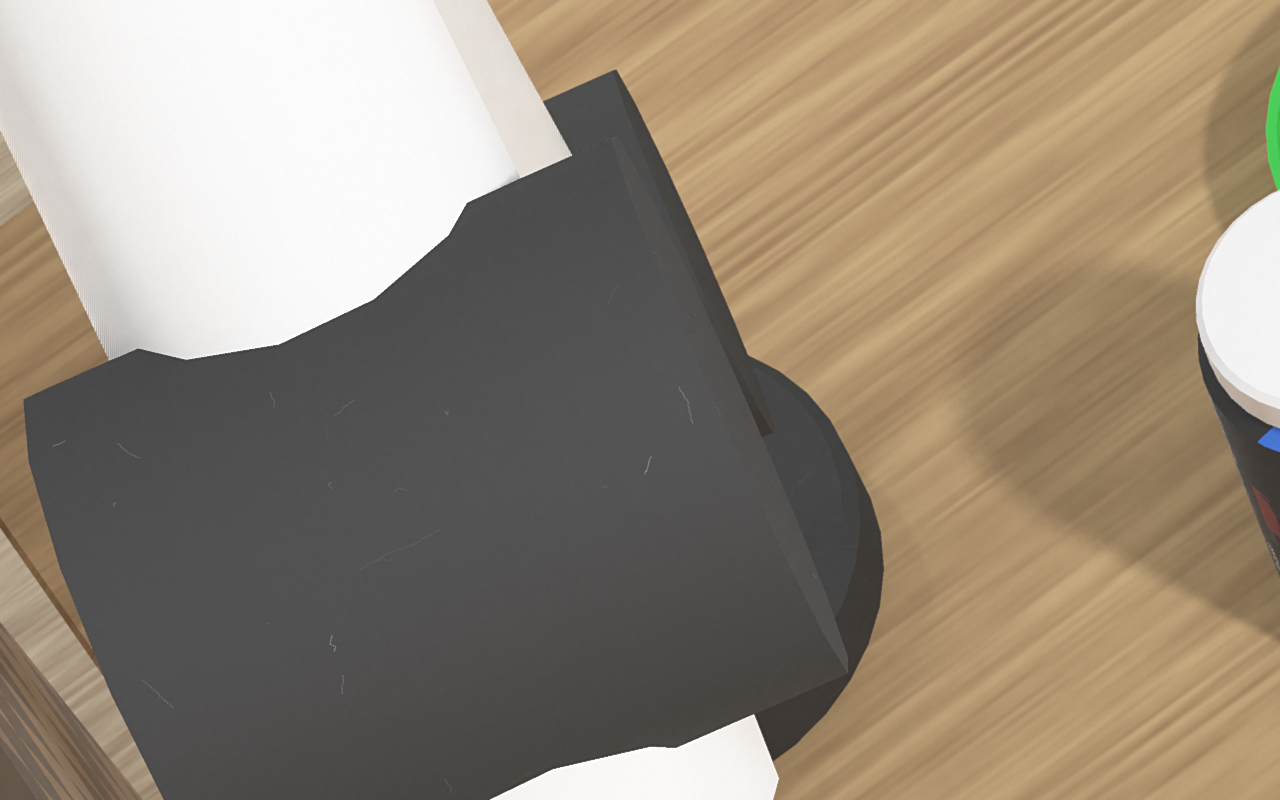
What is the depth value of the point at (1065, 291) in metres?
1.57 metres
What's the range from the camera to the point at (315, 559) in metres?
0.93 metres
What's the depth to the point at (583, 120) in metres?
1.40 metres
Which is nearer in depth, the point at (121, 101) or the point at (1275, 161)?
The point at (121, 101)
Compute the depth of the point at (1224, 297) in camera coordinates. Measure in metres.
1.38 metres
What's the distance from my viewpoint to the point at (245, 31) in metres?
0.96 metres
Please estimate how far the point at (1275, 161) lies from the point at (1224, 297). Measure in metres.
0.15 metres
